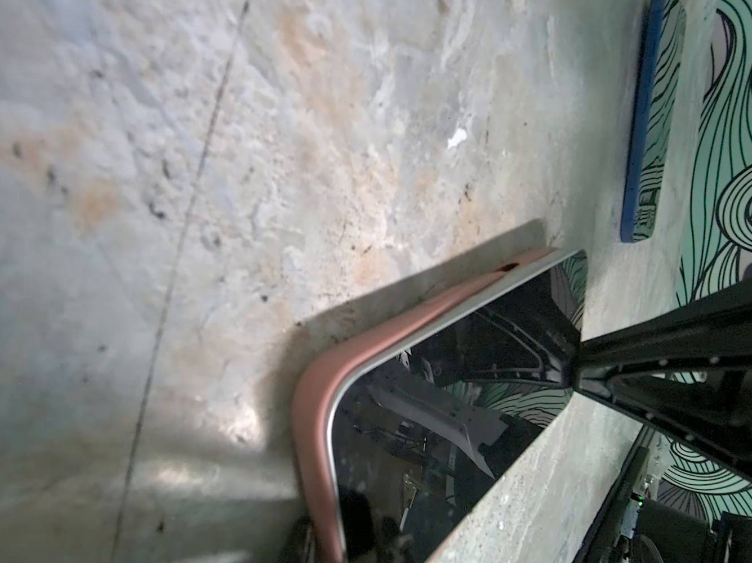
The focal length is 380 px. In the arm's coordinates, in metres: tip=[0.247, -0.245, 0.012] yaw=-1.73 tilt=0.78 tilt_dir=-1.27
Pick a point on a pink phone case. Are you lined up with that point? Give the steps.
Pink phone case: at (315, 416)
Going straight down, the gripper lands at: (340, 538)
Error right in the image: about -0.010 m
Error up in the image: about 0.034 m
Image right, in the arm's axes = (cos(yaw), sin(yaw)) = (cos(-1.73), sin(-1.73)) = (-0.159, -0.987)
Image up, in the arm's axes = (-sin(yaw), cos(yaw)) = (0.987, -0.159)
Move = error right * image right + error up * image up = -0.010 * (-0.159, -0.987) + 0.034 * (0.987, -0.159) = (0.035, 0.004) m
New position = tip + move = (0.247, -0.245) + (0.035, 0.004) = (0.282, -0.241) m
Length of the move = sqrt(0.035^2 + 0.004^2) = 0.035 m
Lined up (within 0.02 m)? 0.035 >= 0.02, so no
